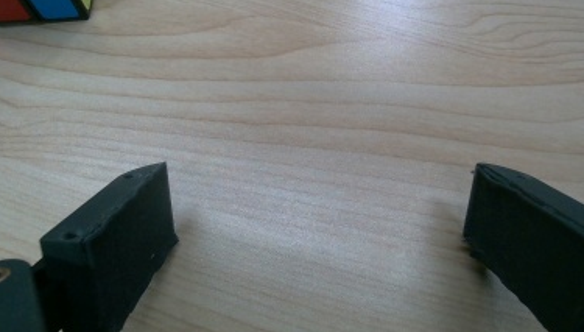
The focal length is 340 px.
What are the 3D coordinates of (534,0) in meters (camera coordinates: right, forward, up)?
(0.105, 0.144, 0.071)

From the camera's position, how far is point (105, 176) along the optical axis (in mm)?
107

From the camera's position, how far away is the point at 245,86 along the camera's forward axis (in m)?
0.12

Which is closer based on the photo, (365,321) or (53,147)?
(365,321)

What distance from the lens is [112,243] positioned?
2.46 inches

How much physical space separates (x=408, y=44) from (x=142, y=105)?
0.10 meters

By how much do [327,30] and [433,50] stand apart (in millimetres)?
42

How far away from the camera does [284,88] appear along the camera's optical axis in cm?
12.2

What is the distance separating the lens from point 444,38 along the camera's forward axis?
134 millimetres

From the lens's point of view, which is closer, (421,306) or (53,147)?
(421,306)

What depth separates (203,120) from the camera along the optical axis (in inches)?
4.56

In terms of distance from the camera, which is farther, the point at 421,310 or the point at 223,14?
the point at 223,14

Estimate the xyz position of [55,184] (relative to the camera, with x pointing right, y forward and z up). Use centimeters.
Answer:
(-7.4, 10.5, -0.6)

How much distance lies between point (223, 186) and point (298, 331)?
4.6 centimetres

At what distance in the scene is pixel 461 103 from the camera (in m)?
0.12

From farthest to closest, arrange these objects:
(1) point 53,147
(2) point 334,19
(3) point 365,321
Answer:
(2) point 334,19
(1) point 53,147
(3) point 365,321

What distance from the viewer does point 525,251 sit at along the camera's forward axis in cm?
6.9

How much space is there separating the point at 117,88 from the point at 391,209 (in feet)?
0.34

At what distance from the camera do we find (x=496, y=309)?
0.294ft

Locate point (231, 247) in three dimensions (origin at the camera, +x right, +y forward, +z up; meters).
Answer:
(-0.017, 0.096, -0.023)

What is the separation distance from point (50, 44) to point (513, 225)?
0.17 metres

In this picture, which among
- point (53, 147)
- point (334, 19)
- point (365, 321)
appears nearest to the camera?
point (365, 321)
